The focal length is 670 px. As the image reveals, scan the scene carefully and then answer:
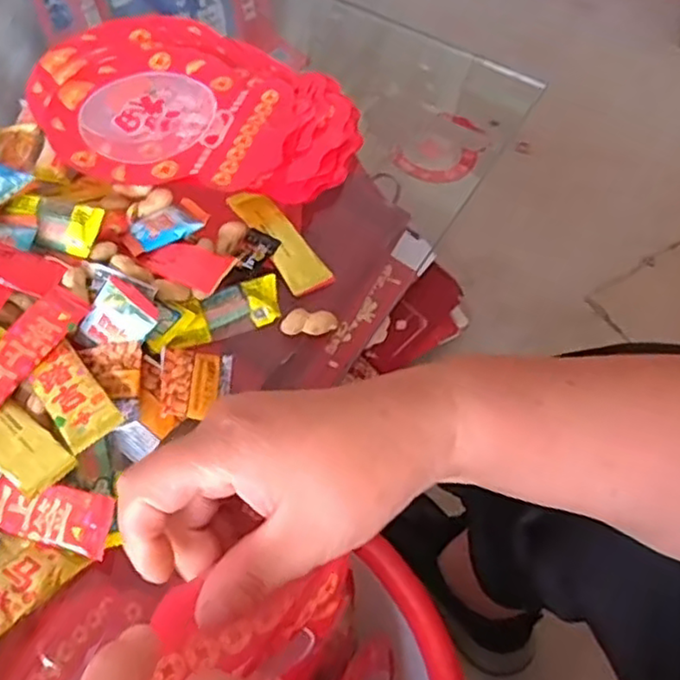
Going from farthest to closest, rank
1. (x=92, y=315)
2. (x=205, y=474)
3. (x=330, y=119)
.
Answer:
(x=330, y=119) → (x=92, y=315) → (x=205, y=474)

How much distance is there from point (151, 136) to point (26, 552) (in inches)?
12.72

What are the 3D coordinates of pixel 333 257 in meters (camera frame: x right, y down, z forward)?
(-0.014, -0.129, 1.023)

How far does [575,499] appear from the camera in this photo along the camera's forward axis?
0.324 m

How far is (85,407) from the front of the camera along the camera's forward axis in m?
0.380

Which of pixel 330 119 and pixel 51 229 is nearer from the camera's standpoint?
pixel 51 229

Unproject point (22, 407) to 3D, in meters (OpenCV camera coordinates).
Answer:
(-0.192, 0.040, 0.386)

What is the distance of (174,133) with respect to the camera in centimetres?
51.6

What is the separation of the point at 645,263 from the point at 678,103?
16.32 inches

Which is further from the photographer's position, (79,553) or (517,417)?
(79,553)

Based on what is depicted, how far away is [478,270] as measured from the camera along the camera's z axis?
1111 mm

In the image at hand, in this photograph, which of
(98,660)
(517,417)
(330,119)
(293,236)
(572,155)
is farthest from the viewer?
(572,155)

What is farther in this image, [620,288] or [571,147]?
[571,147]

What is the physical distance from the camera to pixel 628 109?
52.98 inches

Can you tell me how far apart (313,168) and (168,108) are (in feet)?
0.443

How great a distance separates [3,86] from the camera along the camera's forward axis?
1.012 metres

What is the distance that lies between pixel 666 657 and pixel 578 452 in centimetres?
18.7

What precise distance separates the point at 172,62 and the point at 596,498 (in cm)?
46.9

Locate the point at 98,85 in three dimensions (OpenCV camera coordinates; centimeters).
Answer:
(-20.6, -21.6, 53.5)

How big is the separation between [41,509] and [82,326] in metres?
0.120

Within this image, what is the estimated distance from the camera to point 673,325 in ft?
3.494

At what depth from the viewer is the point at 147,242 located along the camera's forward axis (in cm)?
46.4

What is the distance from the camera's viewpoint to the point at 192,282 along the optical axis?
0.441 metres
